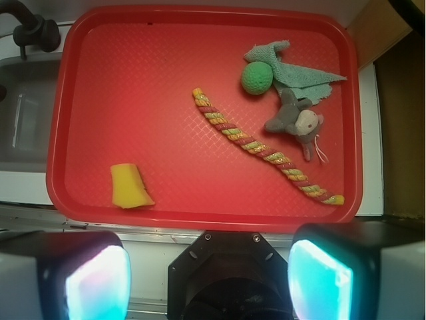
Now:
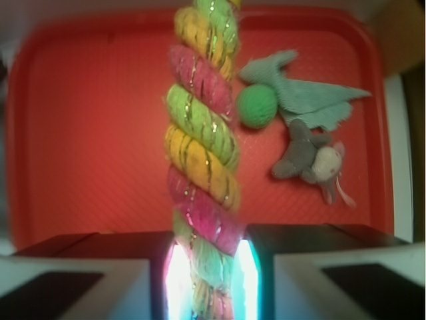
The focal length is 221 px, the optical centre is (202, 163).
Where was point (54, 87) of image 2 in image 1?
[102, 54]
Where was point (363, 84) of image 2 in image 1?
[341, 72]
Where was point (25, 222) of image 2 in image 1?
[62, 156]
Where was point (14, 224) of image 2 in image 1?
[52, 156]
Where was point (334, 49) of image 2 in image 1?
[320, 45]
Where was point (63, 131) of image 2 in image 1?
[105, 87]
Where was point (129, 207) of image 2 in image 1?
[150, 149]
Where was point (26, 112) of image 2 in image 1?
[76, 70]
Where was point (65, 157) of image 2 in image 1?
[104, 107]
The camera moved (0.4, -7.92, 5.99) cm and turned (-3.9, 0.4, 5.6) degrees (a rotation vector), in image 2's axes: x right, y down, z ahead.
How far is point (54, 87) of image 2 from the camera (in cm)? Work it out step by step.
Same point in image 1: (102, 54)
Lens distortion: too large to triangulate
Depth by eye ≈ 24.2 cm
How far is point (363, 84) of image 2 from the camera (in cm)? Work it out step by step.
Same point in image 1: (341, 72)
Lens distortion: too large to triangulate
Depth by eye ≈ 22.5 cm
